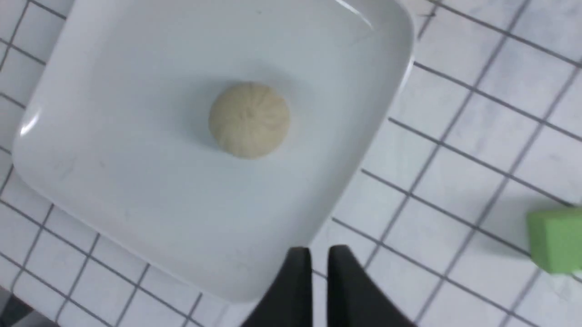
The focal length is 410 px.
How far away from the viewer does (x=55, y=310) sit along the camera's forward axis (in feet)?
1.087

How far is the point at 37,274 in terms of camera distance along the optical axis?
333 millimetres

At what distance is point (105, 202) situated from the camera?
0.311 metres

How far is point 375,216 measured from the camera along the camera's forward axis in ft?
0.921

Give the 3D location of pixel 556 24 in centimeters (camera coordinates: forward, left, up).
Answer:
(25.3, -15.7, 9.0)

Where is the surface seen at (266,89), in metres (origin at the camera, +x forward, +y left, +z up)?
(0.272, 0.022, 0.054)

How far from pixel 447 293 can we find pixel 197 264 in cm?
17.4

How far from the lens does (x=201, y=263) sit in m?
0.297

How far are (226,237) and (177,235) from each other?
1.49 inches

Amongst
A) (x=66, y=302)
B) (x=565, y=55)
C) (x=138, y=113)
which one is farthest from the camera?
(x=66, y=302)

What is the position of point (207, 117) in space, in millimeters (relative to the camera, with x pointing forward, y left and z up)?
(292, 66, 38)

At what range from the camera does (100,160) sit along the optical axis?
1.018ft

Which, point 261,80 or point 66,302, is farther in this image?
point 66,302

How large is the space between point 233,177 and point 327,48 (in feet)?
0.357

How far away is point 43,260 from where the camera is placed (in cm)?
33.2

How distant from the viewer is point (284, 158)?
0.930ft

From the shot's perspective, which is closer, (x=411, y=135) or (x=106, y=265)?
(x=411, y=135)

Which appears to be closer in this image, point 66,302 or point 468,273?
point 468,273

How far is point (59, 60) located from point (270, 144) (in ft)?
0.573

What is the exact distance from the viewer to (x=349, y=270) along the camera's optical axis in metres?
0.099

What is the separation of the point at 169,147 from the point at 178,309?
12.2 centimetres

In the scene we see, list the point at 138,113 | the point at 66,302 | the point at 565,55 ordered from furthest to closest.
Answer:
the point at 66,302
the point at 138,113
the point at 565,55

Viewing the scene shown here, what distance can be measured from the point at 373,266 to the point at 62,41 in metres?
0.272
